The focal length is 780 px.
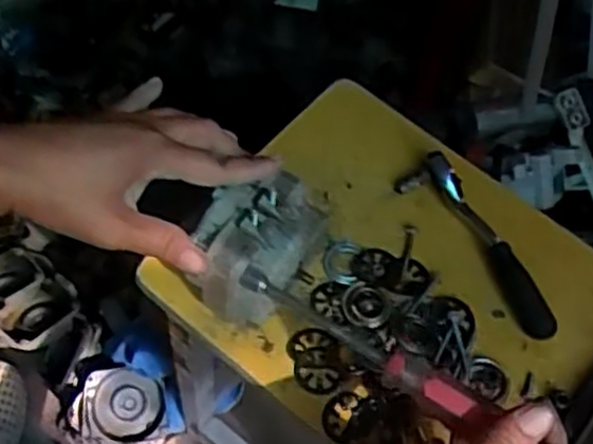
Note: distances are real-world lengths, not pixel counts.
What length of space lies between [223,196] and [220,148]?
0.029 metres

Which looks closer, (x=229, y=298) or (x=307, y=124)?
(x=229, y=298)

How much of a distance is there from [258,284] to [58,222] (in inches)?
4.50

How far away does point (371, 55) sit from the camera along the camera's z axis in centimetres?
109.2

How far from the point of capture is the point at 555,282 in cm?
53.4

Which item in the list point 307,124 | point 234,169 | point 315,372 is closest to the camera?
point 234,169

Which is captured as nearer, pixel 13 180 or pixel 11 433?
pixel 13 180

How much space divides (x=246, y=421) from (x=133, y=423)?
0.152 meters

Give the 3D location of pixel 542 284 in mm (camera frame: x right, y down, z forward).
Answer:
(167, 43, 529)

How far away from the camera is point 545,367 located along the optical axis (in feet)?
1.692

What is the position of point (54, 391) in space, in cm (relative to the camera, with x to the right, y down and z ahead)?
(-28.0, 19.6, 88.9)

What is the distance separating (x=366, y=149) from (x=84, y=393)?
0.434 m

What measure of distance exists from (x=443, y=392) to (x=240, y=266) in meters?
0.131

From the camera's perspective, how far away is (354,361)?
0.490 metres

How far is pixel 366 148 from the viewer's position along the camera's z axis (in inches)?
22.53

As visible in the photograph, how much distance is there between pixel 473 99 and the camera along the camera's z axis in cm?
102.1

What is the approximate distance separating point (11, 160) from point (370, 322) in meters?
0.245

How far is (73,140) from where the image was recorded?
1.340ft

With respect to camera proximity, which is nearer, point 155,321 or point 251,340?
point 251,340

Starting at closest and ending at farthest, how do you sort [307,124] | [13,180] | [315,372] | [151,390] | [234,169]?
[13,180]
[234,169]
[315,372]
[307,124]
[151,390]

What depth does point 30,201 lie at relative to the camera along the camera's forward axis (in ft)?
1.329

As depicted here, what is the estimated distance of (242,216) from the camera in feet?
1.474

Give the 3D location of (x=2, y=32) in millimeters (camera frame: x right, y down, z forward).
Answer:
(-407, -263, 1074)
